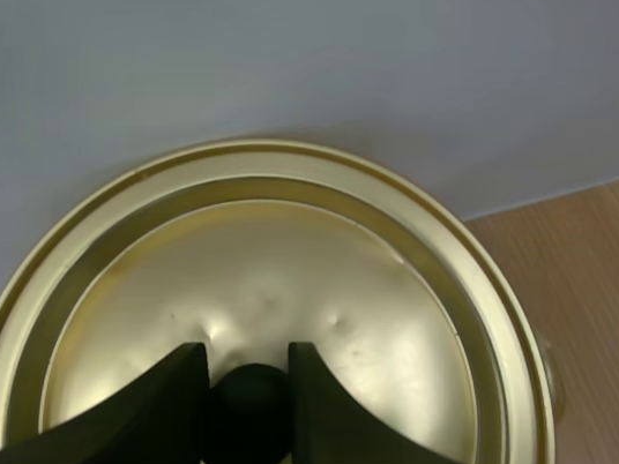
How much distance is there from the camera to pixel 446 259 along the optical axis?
143 mm

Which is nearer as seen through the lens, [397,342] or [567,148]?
[397,342]

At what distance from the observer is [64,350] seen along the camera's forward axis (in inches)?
5.67

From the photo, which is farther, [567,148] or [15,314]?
[567,148]

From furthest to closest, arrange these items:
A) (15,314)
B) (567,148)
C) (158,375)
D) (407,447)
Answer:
(567,148) → (15,314) → (158,375) → (407,447)

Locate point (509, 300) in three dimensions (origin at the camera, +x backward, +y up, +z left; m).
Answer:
(-0.139, -0.021, -0.062)

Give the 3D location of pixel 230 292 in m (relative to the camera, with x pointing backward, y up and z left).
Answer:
(-0.149, -0.020, 0.026)

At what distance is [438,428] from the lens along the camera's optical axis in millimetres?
138

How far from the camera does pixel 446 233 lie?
14.5 centimetres

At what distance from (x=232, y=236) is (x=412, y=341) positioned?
0.226ft

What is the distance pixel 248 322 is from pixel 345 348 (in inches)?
1.28

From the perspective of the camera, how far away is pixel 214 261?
151mm

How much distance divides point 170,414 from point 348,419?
4.1 centimetres

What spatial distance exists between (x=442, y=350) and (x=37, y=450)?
0.114m

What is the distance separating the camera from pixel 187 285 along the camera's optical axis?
0.149m

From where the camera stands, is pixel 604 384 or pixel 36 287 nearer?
pixel 36 287

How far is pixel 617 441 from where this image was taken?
0.220 m

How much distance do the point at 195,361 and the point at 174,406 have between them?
1.8 centimetres

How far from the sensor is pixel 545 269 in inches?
9.96

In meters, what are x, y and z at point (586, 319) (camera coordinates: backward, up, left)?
(-0.241, -0.047, -0.148)

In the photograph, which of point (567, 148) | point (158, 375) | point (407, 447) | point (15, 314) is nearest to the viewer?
point (407, 447)

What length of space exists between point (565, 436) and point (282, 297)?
17.8cm

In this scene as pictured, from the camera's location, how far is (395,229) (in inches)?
5.85
